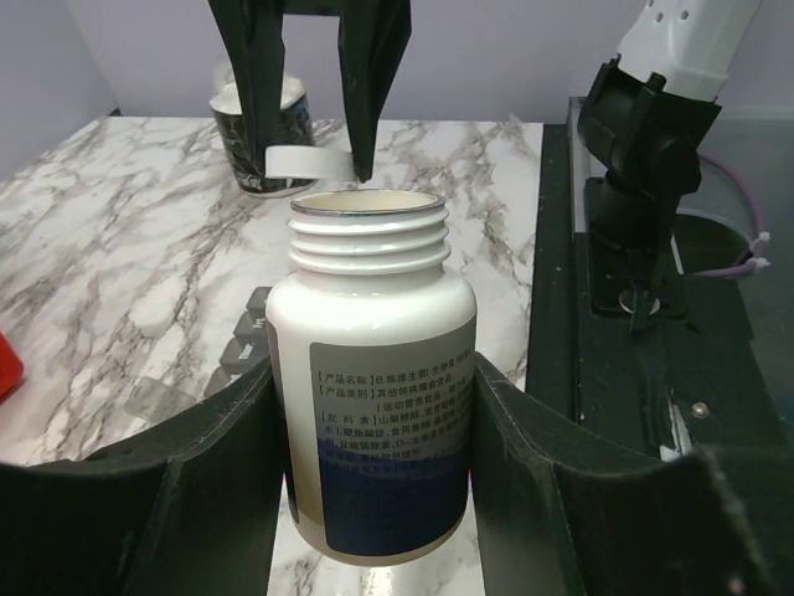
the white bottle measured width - 45 mm
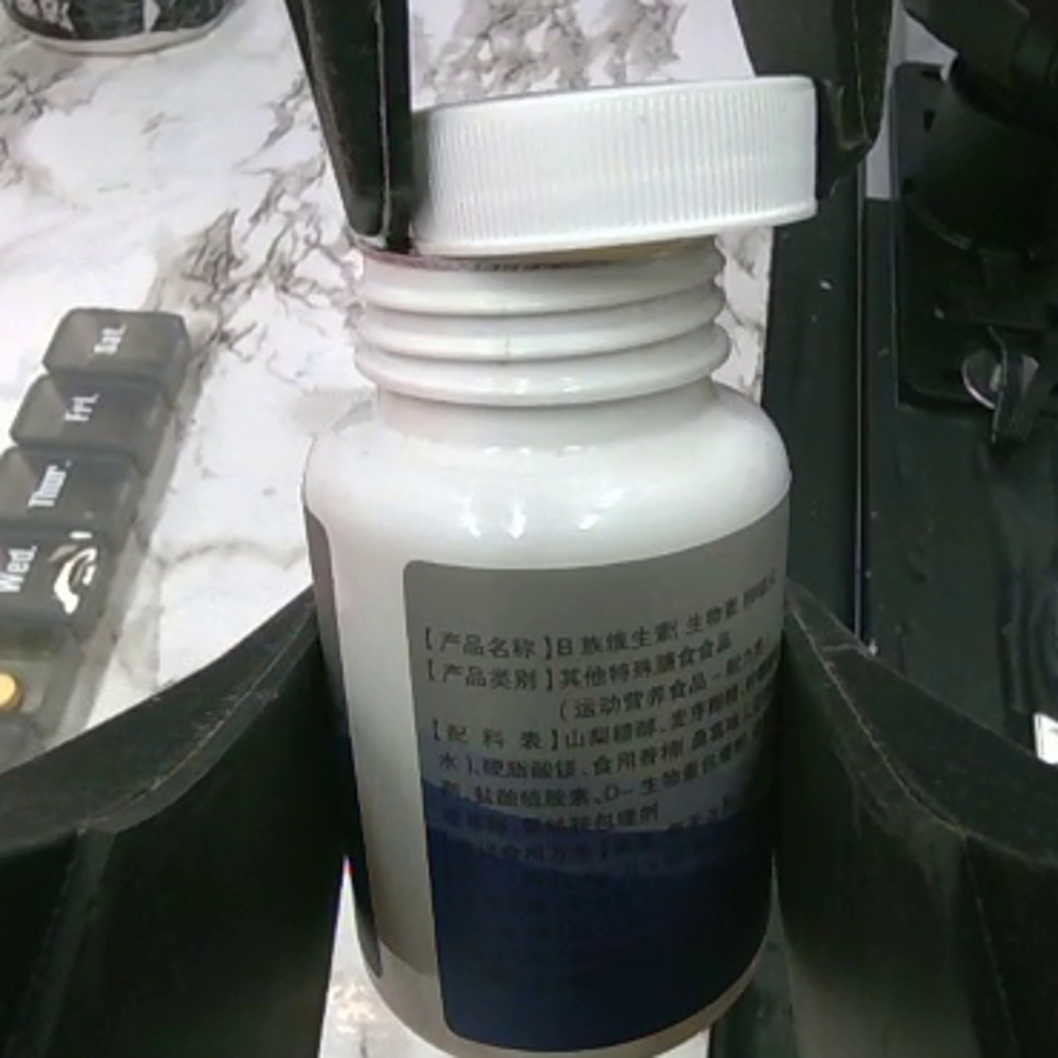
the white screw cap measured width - 12 mm
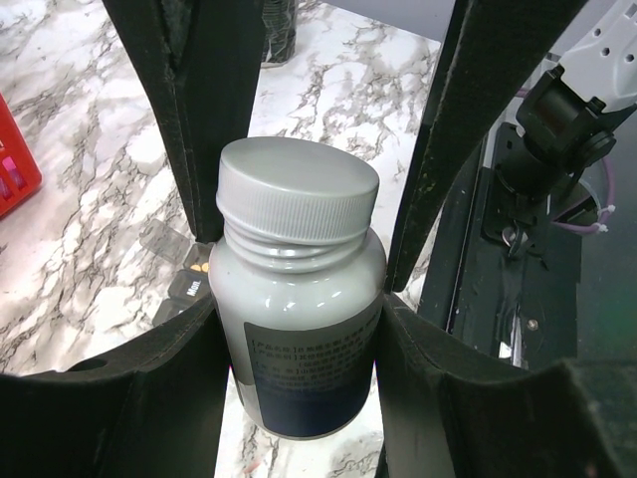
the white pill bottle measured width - 45 mm
